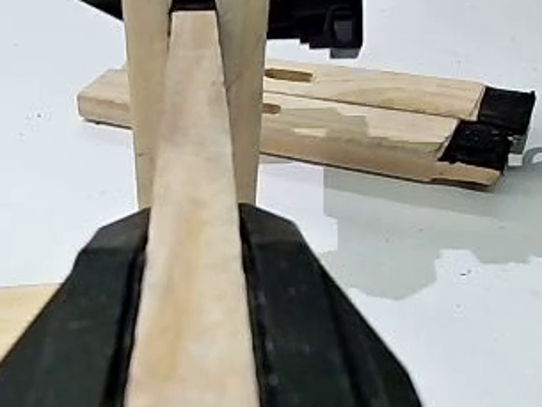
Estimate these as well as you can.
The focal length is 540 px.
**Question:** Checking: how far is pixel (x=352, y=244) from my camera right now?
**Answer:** It's about 10.1 in away.

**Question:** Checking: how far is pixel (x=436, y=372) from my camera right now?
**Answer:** It's about 8.1 in away.

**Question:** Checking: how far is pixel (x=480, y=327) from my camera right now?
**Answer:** It's about 8.7 in away.

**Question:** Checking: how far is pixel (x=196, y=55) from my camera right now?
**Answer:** It's about 4.5 in away.

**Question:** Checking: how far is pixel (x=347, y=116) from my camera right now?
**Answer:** It's about 11.8 in away.

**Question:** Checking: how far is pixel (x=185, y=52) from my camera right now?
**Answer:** It's about 4.5 in away.

